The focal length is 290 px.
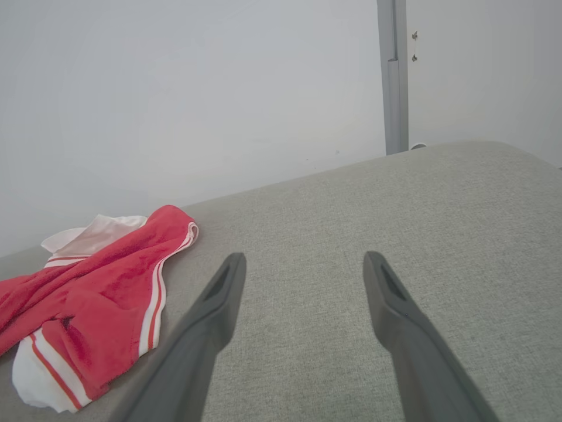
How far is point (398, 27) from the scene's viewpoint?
0.536 m

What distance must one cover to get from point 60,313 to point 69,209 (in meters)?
0.468

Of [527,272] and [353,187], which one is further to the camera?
[353,187]

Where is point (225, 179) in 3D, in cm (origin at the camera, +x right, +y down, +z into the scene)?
(-11.8, -6.7, 62.7)

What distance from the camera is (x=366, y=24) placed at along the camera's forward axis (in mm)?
494

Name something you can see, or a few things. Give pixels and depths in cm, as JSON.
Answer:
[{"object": "pale wall", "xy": [157, 88], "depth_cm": 52.7}]

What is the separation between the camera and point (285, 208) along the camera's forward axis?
374 mm

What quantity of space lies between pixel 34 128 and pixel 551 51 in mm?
1055

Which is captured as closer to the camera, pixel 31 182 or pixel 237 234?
pixel 237 234

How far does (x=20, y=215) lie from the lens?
2.093 feet

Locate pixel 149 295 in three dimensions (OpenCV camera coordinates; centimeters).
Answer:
(-12.6, 8.1, 28.6)

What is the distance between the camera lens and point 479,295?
0.704 ft

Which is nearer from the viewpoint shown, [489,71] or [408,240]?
[408,240]

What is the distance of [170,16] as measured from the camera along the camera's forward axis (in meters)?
0.471

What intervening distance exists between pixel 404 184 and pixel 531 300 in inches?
7.41

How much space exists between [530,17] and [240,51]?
587 mm

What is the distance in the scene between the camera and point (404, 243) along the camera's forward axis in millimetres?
275

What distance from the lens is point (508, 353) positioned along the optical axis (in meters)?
0.178
